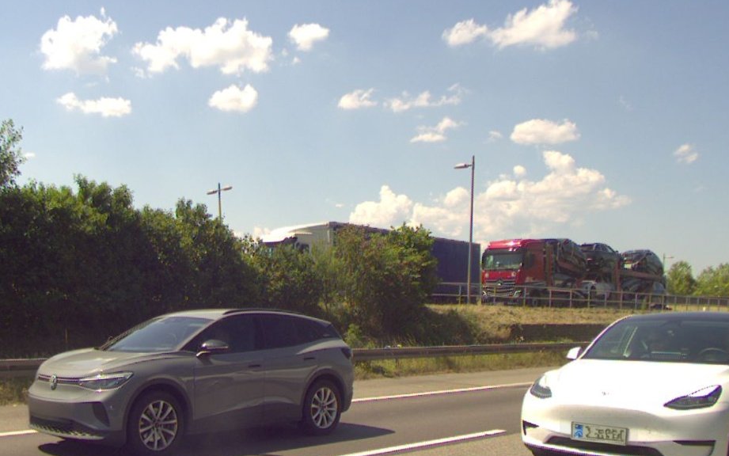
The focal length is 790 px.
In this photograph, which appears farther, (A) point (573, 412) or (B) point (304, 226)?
(B) point (304, 226)

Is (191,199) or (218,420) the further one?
(191,199)

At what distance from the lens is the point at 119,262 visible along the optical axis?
1918 cm

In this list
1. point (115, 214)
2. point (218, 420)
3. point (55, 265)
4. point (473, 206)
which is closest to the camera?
point (218, 420)

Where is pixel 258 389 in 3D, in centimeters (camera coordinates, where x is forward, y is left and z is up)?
(925, 125, -185)

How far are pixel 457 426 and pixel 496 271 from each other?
32872 mm

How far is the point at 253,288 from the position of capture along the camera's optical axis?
74.3 ft

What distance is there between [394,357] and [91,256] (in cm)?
978

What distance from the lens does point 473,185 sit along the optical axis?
36208 mm

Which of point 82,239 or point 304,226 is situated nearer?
point 82,239

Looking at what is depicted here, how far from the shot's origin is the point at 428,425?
11155 millimetres

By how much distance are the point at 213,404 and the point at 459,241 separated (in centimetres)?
3840

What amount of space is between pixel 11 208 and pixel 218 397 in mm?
10766

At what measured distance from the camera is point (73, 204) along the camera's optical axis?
18.3 m

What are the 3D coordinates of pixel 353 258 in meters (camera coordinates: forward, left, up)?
(27.01, 0.41, -1.00)

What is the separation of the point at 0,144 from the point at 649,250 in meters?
46.8

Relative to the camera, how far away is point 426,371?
2202cm

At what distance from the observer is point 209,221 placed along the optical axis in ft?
70.6

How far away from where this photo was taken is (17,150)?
1732 cm

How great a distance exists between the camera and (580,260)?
4710cm

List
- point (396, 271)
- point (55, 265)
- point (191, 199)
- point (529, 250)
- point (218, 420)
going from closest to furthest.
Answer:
point (218, 420) → point (55, 265) → point (191, 199) → point (396, 271) → point (529, 250)

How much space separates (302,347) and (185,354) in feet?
6.35

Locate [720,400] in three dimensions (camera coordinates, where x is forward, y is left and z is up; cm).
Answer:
(768, -311, -150)
